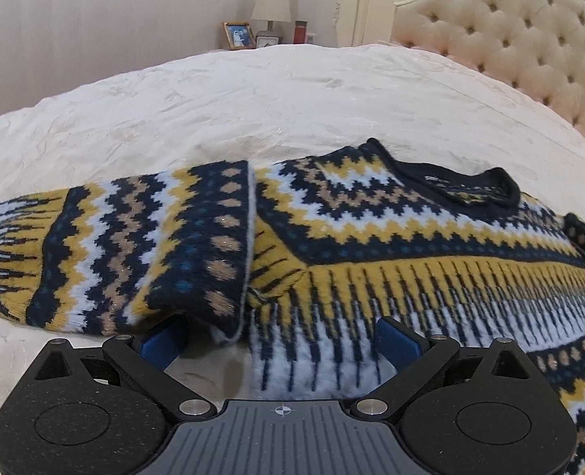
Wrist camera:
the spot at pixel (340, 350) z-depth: 13.2 cm
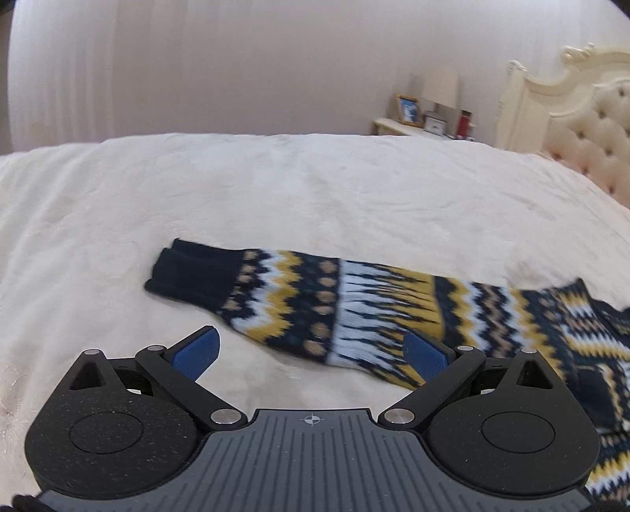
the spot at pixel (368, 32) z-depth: 100.8 cm
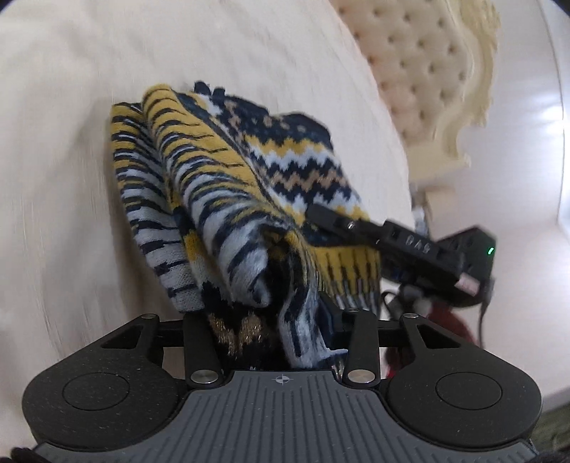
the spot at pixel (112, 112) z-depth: 11.7 cm
